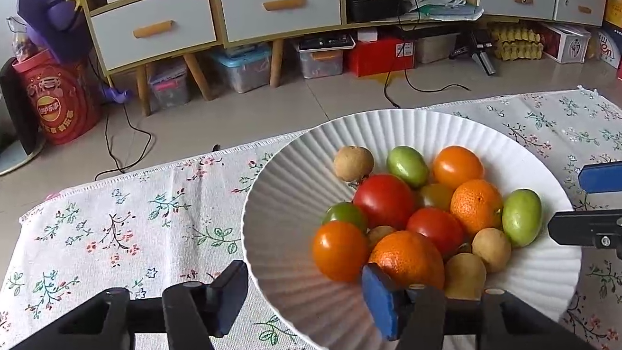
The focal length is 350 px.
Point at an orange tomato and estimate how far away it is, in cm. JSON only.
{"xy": [340, 245], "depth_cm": 17.2}
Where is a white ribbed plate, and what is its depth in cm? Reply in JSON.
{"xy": [290, 196], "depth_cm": 22.8}
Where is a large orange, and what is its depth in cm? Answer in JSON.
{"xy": [404, 254], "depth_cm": 15.7}
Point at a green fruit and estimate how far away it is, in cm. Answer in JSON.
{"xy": [522, 207], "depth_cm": 17.4}
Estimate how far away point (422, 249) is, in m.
0.16
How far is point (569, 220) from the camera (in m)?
0.14
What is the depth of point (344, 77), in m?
1.15
